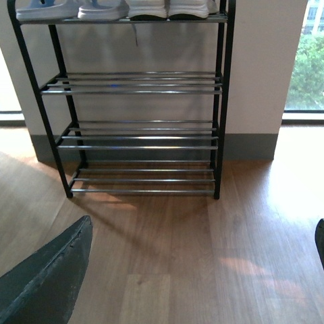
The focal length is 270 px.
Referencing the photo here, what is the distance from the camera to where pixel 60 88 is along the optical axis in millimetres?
865

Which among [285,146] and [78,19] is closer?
[78,19]

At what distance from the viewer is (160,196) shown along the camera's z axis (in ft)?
2.92

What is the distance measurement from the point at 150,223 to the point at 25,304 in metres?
0.74

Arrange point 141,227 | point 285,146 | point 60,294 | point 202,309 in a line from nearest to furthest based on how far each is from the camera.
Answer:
1. point 60,294
2. point 202,309
3. point 141,227
4. point 285,146

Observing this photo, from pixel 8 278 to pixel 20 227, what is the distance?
837 millimetres

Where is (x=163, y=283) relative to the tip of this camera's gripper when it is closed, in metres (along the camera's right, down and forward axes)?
(-0.013, 0.263, 0.529)

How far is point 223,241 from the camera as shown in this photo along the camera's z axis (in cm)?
71.9

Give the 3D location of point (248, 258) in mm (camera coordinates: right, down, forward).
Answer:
(222, 246, 668)

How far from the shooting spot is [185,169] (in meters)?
1.02

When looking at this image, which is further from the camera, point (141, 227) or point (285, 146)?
point (285, 146)

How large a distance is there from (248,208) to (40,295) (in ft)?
2.66

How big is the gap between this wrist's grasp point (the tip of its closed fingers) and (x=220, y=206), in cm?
76.5

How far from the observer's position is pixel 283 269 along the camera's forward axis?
634 millimetres

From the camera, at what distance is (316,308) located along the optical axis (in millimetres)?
548

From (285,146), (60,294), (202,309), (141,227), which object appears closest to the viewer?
(60,294)

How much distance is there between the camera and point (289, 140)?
120.0cm

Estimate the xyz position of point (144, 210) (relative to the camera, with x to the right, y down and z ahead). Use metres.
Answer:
(-0.054, 0.152, 0.839)

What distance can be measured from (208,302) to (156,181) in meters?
0.45

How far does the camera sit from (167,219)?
0.80 meters

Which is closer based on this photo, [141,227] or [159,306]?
[159,306]

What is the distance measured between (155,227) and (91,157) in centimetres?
50.6

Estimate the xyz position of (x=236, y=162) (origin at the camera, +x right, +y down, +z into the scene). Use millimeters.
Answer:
(298, 1, 1056)

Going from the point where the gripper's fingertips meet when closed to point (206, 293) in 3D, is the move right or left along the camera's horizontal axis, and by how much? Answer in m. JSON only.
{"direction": "right", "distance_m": 0.085}

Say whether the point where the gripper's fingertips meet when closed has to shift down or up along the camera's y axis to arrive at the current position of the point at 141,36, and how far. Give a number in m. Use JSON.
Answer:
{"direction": "up", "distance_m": 0.420}

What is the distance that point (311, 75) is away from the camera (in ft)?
4.00

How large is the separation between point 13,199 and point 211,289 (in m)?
0.70
